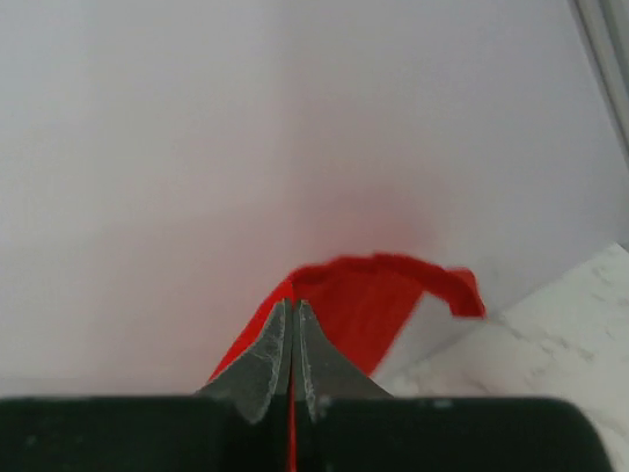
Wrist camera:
<question>Depth of the surface at 466,50 from the viewer? Answer in m. Use a full sentence.</question>
<answer>In camera coordinates, the surface at 466,50 has a depth of 0.466 m.</answer>
<question>Depth of the surface at 33,299 from the viewer? Answer in m. Use a full sentence.</question>
<answer>In camera coordinates, the surface at 33,299 has a depth of 0.552 m.</answer>
<question>Depth of the surface at 359,450 from the viewer? Answer in m. Use a full sentence.</question>
<answer>In camera coordinates, the surface at 359,450 has a depth of 0.031 m.</answer>
<question>Depth of the surface at 126,12 from the viewer? Answer in m. Use a full sentence.</question>
<answer>In camera coordinates, the surface at 126,12 has a depth of 0.397 m.</answer>
